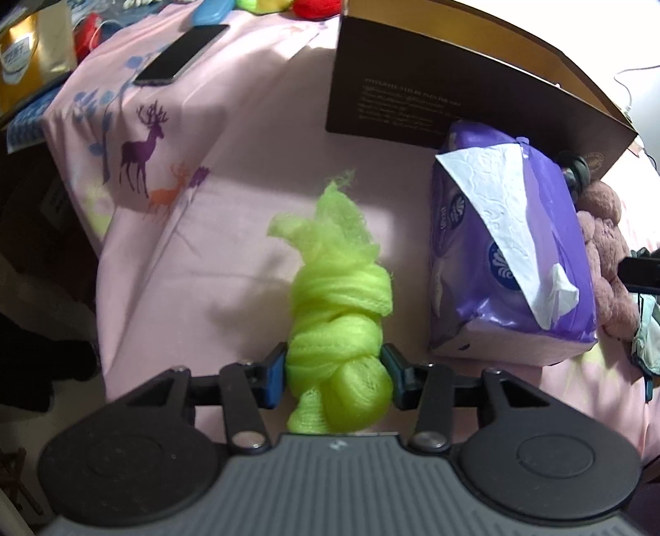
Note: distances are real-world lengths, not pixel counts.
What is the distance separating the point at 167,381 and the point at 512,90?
0.270 m

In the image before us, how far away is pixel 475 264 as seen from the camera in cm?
14.1

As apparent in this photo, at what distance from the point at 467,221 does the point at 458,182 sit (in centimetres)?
2.2

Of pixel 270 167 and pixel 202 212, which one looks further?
pixel 270 167

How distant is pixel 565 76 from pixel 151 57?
2.041 feet

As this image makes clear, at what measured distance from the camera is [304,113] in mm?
265

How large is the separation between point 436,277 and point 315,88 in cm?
23.9

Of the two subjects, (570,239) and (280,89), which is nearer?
(570,239)

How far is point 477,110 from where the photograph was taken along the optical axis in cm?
20.2

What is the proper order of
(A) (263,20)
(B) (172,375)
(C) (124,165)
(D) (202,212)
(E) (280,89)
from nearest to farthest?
(B) (172,375), (D) (202,212), (E) (280,89), (C) (124,165), (A) (263,20)

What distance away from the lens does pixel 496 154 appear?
0.163 meters

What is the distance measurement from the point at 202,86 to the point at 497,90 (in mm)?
316

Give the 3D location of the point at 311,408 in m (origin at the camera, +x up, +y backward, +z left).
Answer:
(-0.057, -0.117, 0.008)

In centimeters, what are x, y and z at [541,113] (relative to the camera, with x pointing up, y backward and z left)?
(12.9, -18.7, -17.2)

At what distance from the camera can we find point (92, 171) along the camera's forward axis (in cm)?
32.9

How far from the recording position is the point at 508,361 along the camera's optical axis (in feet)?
0.540

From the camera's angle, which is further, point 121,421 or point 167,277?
point 167,277

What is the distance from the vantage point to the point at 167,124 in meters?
0.297

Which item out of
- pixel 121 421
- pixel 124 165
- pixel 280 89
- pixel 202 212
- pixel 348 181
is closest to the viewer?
pixel 121 421

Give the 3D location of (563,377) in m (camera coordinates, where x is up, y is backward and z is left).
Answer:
(-0.081, -0.171, -0.173)

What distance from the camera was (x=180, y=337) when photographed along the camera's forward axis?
6.51 inches

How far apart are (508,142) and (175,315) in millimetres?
247

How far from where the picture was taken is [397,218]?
0.217 metres
